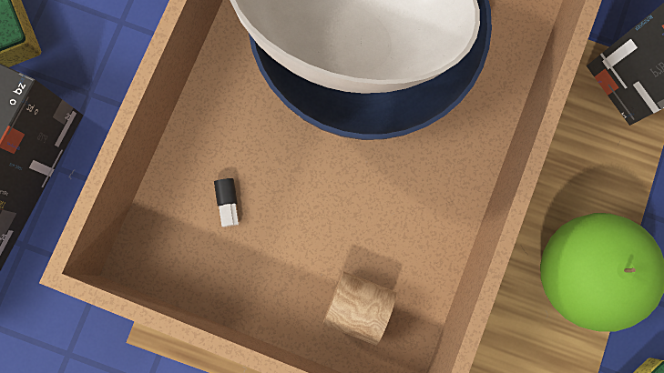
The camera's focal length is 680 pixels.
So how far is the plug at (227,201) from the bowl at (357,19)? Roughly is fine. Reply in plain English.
Roughly 15 centimetres in a straight line.
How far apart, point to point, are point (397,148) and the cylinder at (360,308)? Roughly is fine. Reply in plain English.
13 centimetres
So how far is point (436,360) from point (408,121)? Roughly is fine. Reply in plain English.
Around 17 centimetres, point to point.
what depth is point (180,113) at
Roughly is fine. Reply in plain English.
The camera is 50 centimetres from point (180,113).
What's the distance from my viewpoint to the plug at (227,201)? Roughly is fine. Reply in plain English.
The depth is 48 centimetres.
